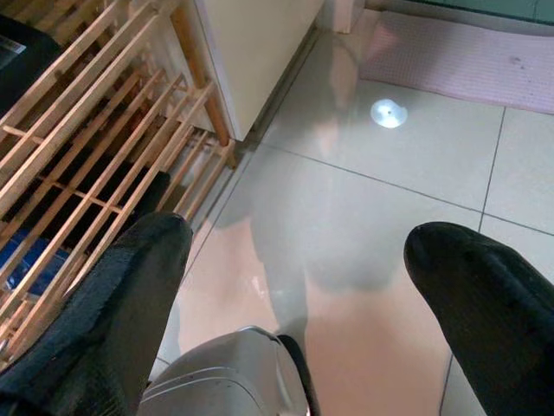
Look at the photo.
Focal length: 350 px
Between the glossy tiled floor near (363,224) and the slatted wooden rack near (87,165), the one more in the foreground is the slatted wooden rack.
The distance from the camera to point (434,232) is 8.9 cm.
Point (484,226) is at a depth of 73.2 cm.
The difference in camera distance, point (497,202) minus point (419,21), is -22.7 cm.
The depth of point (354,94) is 90.1 cm.
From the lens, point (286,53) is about 82.6 cm away.
